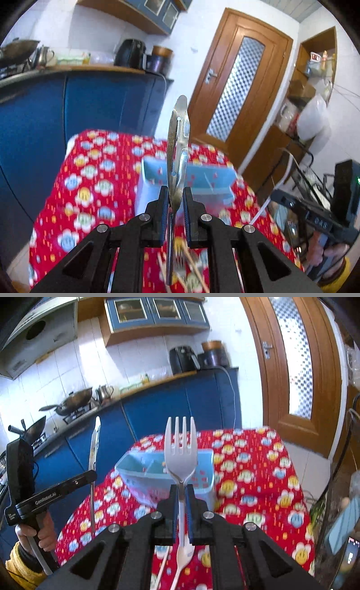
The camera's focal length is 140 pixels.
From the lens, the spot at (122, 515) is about 29 cm away.
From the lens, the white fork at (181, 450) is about 11 cm away.
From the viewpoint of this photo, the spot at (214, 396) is 113 cm away.
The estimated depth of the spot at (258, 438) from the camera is 40 cm.
